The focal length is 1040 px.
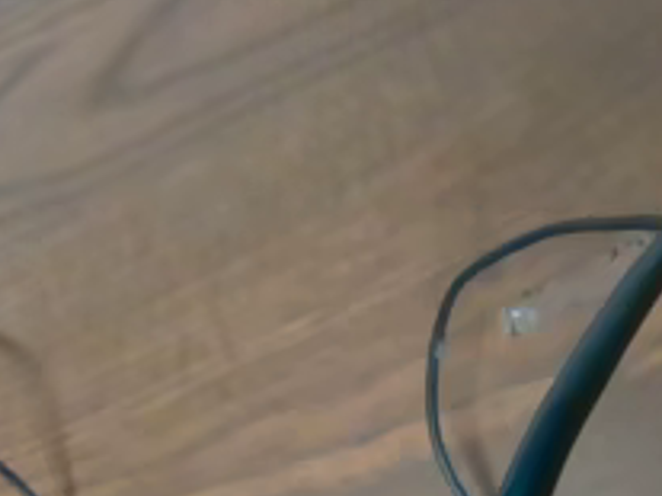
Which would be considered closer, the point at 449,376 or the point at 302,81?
the point at 449,376

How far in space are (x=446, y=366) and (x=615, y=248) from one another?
0.091 metres

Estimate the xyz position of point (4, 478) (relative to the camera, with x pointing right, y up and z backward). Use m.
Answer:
(-0.165, -0.118, -0.538)

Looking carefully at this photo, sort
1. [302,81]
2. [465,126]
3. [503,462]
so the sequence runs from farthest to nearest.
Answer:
[302,81]
[465,126]
[503,462]

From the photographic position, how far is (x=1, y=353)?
556mm

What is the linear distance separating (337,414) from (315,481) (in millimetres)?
33

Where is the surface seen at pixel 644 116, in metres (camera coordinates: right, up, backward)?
(0.139, 0.057, -0.454)

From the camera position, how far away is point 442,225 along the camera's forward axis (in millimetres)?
479

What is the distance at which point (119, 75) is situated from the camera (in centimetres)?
56.5

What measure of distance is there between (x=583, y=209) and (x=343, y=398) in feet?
0.454

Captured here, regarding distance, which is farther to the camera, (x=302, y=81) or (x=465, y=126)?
(x=302, y=81)

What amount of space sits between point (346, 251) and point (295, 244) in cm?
2.7

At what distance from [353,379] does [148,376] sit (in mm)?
108

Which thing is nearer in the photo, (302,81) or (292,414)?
(292,414)

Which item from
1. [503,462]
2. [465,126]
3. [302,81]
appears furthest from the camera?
[302,81]

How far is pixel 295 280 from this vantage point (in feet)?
1.642

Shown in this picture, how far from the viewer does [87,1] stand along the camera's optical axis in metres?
0.583

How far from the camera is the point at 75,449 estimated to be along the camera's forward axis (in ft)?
1.727

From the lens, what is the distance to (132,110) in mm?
557

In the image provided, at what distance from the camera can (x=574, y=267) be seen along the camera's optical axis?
17.74 inches

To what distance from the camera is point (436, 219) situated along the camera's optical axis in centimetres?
48.1

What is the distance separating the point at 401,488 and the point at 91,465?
0.163m

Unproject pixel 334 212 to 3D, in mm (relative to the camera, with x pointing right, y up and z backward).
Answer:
(3, 15, -501)
